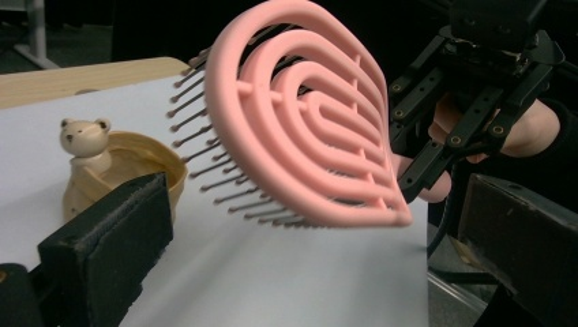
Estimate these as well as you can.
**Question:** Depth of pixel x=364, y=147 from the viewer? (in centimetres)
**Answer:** Somewhere near 10.0cm.

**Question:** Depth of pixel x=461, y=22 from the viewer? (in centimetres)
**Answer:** Somewhere near 17.8cm.

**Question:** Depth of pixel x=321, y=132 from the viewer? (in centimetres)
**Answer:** Somewhere near 8.4cm.

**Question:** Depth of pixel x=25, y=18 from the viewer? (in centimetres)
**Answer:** Somewhere near 162.7cm.

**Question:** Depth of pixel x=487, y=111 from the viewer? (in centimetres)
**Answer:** Somewhere near 16.8cm.

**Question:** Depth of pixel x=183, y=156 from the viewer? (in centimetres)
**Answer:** Somewhere near 37.1cm.

